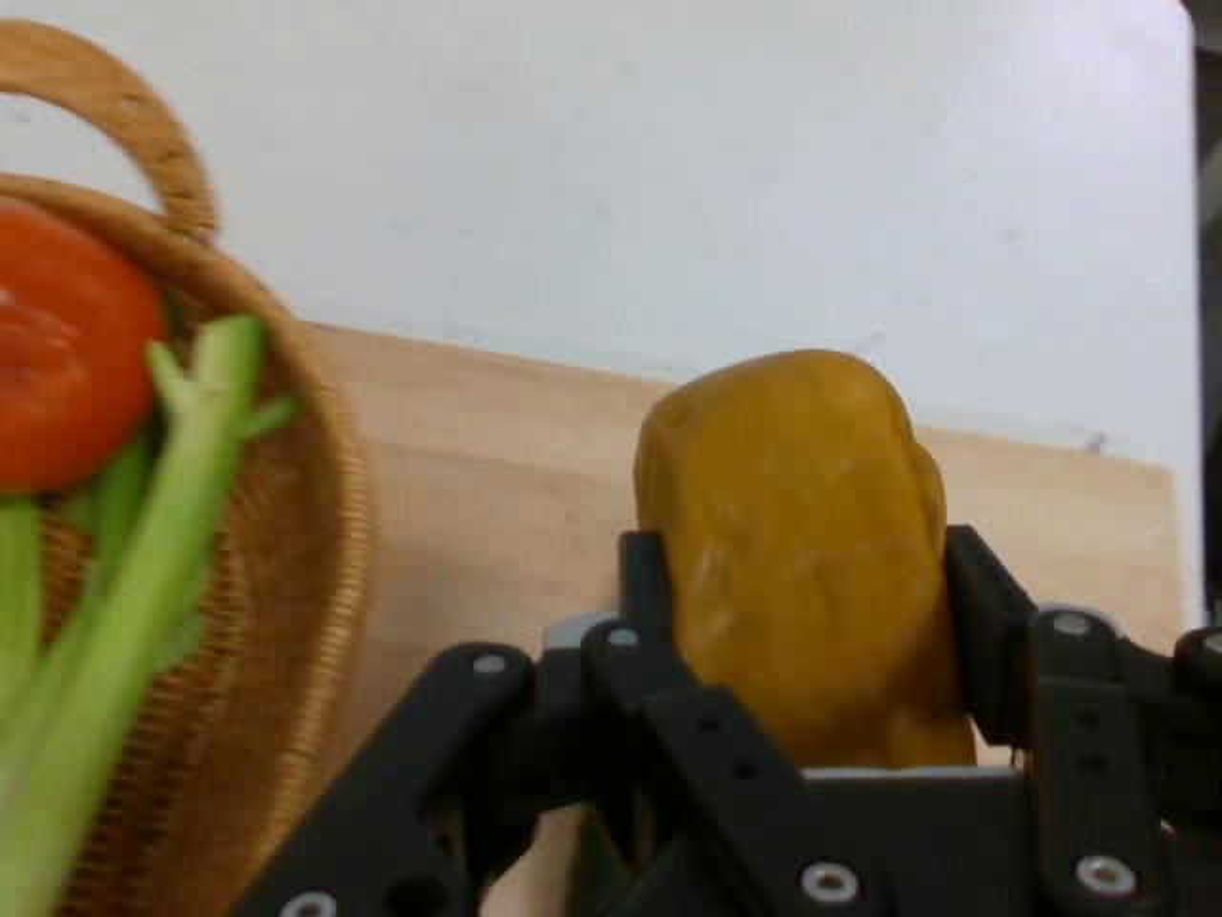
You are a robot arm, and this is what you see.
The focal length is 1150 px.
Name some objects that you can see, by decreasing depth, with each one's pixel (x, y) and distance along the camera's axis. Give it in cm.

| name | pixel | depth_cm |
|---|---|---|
| wooden cutting board | [503, 486] | 42.2 |
| green celery stalk | [20, 516] | 37.2 |
| wicker basket | [218, 765] | 35.5 |
| red tomato | [79, 319] | 33.3 |
| green celery stalk | [44, 824] | 30.2 |

